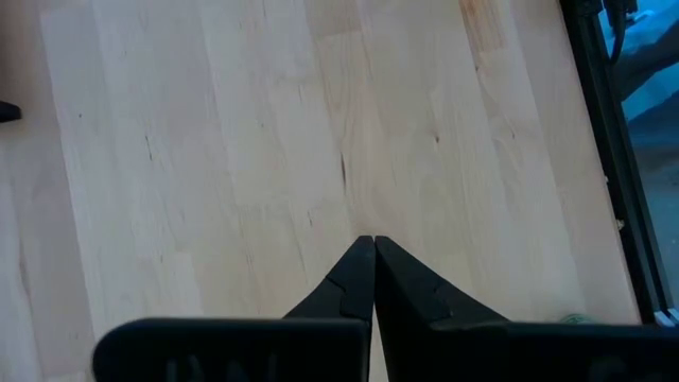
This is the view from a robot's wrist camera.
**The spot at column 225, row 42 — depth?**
Approx. 12.3 in.

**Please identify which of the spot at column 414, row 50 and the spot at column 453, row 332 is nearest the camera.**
The spot at column 453, row 332.

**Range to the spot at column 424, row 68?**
Approx. 12.4 in.

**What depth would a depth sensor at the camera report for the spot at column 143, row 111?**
Approx. 12.0 in.

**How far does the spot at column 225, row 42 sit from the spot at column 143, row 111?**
Approx. 3.8 in.

